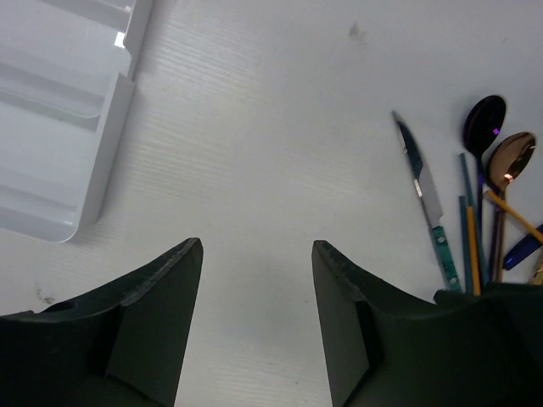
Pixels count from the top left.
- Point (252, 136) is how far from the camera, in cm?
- 28.5 cm
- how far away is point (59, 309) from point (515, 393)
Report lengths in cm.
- 8.1 cm
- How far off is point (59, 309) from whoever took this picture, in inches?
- 2.8 in
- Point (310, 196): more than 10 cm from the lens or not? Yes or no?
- Yes
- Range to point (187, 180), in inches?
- 11.2 in
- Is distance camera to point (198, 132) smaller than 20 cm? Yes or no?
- No
